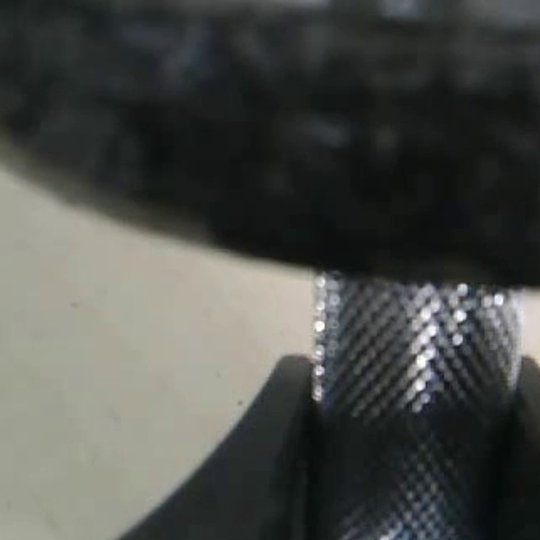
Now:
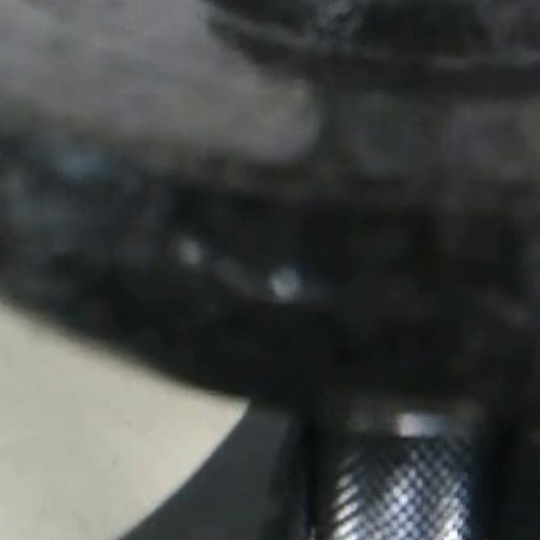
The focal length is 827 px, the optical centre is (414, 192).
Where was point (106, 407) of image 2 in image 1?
[91, 394]
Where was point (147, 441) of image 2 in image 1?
[130, 435]
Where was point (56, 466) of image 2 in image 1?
[27, 453]
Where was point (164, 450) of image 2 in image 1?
[147, 446]
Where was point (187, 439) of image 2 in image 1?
[174, 438]
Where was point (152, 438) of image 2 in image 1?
[136, 432]
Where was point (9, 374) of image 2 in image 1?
out of view
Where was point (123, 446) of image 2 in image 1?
[104, 438]
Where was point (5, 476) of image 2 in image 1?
out of view
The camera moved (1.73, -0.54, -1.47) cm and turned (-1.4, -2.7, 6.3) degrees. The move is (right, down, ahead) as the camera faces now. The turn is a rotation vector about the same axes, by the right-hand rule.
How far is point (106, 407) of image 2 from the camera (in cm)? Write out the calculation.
Match in image 1: (91, 394)
Lens distortion: small
With the camera's turn undone = (91, 394) rotated by (1.4, 2.7, -6.3) degrees = (159, 401)
Disparity in x = 159 - 106 = 53 px
Pixels from centre = 159 - 414 = -255 px
Depth = (focal length × move right - pixels from centre × move ahead) / disparity = (827 × 1.73 - (-255) × (-1.47)) / 53 = (1430.71 - 374.85) / 53 = 1055.86 / 53 = 19.9 cm
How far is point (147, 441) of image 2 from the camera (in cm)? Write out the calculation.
Match in image 1: (130, 435)
Lens distortion: small
With the camera's turn undone = (130, 435) rotated by (1.4, 2.7, -6.3) degrees = (201, 437)
Disparity in x = 201 - 147 = 54 px
Pixels from centre = 201 - 414 = -213 px
Depth = (focal length × move right - pixels from centre × move ahead) / disparity = (827 × 1.73 - (-213) × (-1.47)) / 54 = (1430.71 - 313.11) / 54 = 1117.6 / 54 = 20.7 cm
